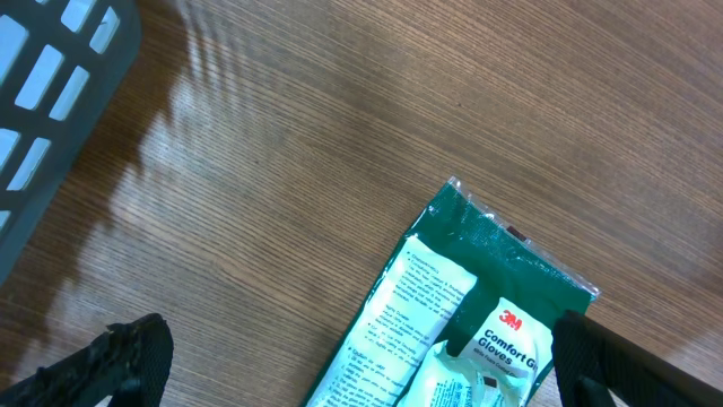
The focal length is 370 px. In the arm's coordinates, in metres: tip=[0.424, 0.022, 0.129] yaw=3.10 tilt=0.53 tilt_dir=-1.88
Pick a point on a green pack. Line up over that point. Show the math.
Green pack: at (472, 292)
Spot straight below the gripper: (327, 269)
Offset right in the image ≈ 0.092 m
Offset up in the image ≈ -0.014 m
Image right, in the arm's axes = (cos(yaw), sin(yaw)) = (cos(3.10), sin(3.10)) = (-0.999, 0.042)
Image up, in the arm's axes = (-sin(yaw), cos(yaw)) = (-0.042, -0.999)
Move = offset right × image right + offset up × image up = 0.092 × (-0.999, 0.042) + (-0.014) × (-0.042, -0.999) = (-0.091, 0.018) m
Goal = tip + move = (0.424, 0.022) + (-0.091, 0.018) = (0.333, 0.040) m
Distance to move = √((-0.091)² + 0.018²) = 0.093 m
Lined up before the move (within 0.02 m)? 0.093 ≥ 0.02, so no
